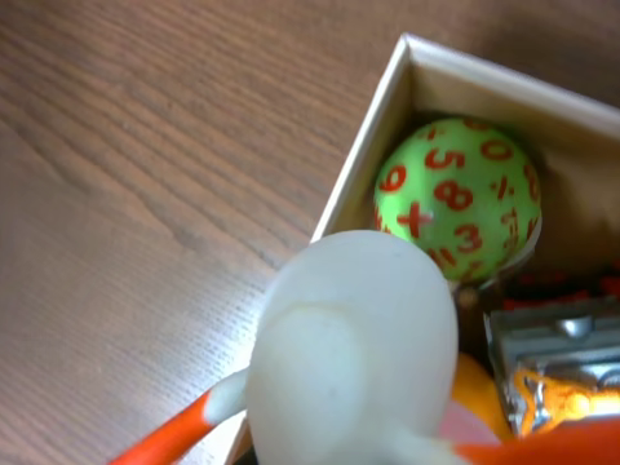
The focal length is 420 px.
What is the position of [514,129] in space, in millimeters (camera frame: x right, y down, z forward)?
(80, -40, 158)

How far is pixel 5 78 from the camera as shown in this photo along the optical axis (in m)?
0.288

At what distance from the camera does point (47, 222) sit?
0.285 meters

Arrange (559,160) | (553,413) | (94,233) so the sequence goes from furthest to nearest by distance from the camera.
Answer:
(94,233) > (559,160) > (553,413)

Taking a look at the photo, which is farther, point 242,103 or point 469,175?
point 242,103

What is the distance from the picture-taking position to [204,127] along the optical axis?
0.824 ft

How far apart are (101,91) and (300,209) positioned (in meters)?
0.148

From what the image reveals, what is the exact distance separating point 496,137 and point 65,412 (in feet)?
1.017

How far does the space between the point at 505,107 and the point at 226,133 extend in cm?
16.1

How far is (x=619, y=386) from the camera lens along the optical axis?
0.132 metres

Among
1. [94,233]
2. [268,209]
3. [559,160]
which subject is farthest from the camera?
[94,233]

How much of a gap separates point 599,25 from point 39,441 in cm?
41.7

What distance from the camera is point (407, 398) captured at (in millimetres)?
70

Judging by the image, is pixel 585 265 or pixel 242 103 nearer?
pixel 585 265

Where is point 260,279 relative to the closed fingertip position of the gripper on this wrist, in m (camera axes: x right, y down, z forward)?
(-0.036, -0.007, 0.152)

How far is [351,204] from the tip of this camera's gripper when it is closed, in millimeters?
71

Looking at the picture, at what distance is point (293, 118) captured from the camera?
0.236 m

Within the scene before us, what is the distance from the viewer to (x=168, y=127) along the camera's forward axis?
258 mm

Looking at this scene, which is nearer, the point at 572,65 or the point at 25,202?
the point at 572,65

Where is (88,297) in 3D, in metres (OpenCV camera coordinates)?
(-0.141, 0.042, 0.279)

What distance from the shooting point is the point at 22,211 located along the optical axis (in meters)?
0.290

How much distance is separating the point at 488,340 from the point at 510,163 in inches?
2.76

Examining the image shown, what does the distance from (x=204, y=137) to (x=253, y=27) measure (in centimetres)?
6.8

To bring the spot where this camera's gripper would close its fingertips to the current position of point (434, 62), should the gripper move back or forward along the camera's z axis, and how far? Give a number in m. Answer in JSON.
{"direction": "forward", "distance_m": 0.028}

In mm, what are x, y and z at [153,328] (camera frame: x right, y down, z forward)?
(-96, 60, 268)

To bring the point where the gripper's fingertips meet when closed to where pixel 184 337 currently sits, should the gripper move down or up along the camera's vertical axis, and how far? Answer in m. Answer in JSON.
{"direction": "down", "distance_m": 0.030}

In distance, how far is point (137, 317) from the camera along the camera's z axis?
0.270 meters
